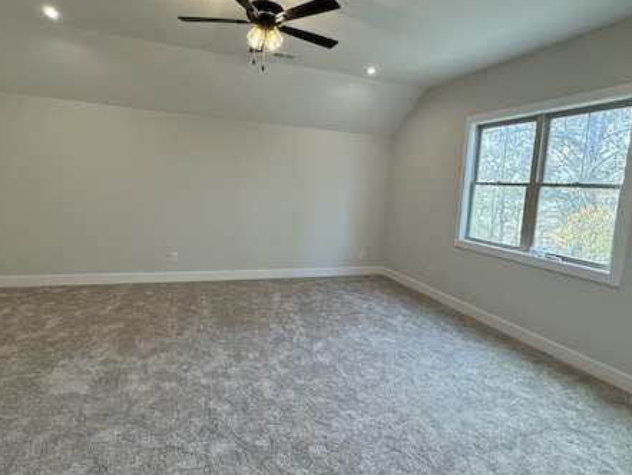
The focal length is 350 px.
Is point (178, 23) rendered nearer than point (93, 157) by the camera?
Yes

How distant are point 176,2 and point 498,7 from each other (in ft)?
7.98

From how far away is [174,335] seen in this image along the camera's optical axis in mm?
3170

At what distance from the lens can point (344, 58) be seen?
365 cm

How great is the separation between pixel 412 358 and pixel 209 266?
3089 millimetres

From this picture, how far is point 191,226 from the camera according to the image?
478 cm

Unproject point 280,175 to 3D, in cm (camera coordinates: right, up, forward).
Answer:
(-52, 91, 504)

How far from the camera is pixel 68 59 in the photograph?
3.58 m

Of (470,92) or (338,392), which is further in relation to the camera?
(470,92)

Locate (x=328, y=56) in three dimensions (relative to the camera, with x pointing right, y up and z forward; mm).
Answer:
(135, 1915, 3620)

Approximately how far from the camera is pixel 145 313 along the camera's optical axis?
3.62m

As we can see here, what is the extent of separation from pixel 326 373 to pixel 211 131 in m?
3.50

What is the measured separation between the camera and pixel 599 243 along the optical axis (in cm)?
287

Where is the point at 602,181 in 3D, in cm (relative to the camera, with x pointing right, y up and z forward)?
(234, 46, 284)

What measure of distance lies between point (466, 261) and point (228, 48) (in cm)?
349

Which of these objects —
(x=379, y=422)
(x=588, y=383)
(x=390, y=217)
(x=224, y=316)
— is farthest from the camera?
(x=390, y=217)

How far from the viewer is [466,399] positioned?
2432 millimetres

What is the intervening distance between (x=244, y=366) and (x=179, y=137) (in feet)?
10.5

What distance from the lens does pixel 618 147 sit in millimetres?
2734

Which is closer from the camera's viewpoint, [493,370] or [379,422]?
[379,422]

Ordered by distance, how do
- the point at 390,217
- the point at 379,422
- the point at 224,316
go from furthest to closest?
the point at 390,217, the point at 224,316, the point at 379,422

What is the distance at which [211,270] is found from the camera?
16.3ft

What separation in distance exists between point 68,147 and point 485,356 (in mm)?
5050
